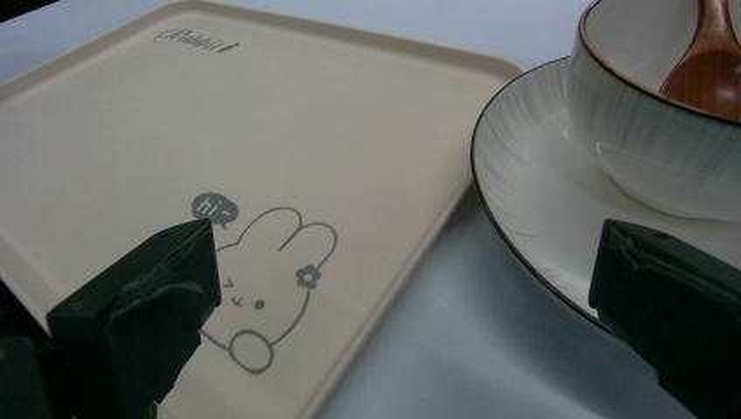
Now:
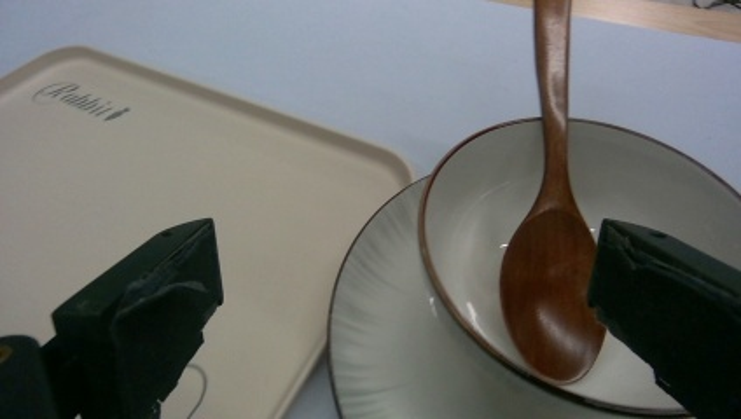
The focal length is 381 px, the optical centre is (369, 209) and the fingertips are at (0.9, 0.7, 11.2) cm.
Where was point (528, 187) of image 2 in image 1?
[678, 34]
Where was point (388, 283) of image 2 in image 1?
[515, 156]
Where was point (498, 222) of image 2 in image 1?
[648, 73]
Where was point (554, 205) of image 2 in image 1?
[714, 45]
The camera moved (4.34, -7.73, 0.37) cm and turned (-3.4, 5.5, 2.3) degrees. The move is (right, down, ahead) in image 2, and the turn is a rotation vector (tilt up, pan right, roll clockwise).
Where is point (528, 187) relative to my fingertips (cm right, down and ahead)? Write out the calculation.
In image 1: (678, 34)
Lens distortion: small
Corrected for the turn = (678, 34) rotated by (3.4, -5.5, -2.3) degrees = (622, 8)
Parallax in y = 8 − 187 = -179 px
Pixels from centre = 8 − 209 = -201 px
Depth = (focal length × move down − pixels from centre × move ahead) ÷ parallax = (381 × (-7.73) − (-201) × 0.37) ÷ (-179) = (-2945.13 − (-74.37)) ÷ (-179) = -2870.76 ÷ (-179) = 16.0 cm
Right of the camera = (x − centre x) × depth ÷ focal length = (528 − 369) × 16.0 ÷ 381 = 6.7 cm
Down from the camera = (y − centre y) × depth ÷ focal length = (187 − 209) × 16.0 ÷ 381 = -0.9 cm
Offset = (right, down, depth) − fingertips = (6.7, -0.9, 16.0) − (0.9, 0.7, 11.2) = (5.8, -1.6, 4.8) cm
Is that point where the fingertips would close? no
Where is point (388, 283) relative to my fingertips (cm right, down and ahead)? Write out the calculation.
In image 1: (515, 156)
Lens distortion: small
Corrected for the turn = (515, 156) rotated by (3.4, -5.5, -2.3) degrees = (473, 130)
Parallax in y = 130 − 283 = -153 px
Pixels from centre = 130 − 209 = -79 px
Depth = (focal length × move down − pixels from centre × move ahead) ÷ parallax = (381 × (-7.73) − (-79) × 0.37) ÷ (-153) = (-2945.13 − (-29.23)) ÷ (-153) = -2915.9 ÷ (-153) = 19.1 cm
Right of the camera = (x − centre x) × depth ÷ focal length = (388 − 369) × 19.1 ÷ 381 = 1.0 cm
Down from the camera = (y − centre y) × depth ÷ focal length = (283 − 209) × 19.1 ÷ 381 = 3.7 cm
Offset = (right, down, depth) − fingertips = (1.0, 3.7, 19.1) − (0.9, 0.7, 11.2) = (0.1, 3.0, 7.9) cm
Is that point where the fingertips would close? no
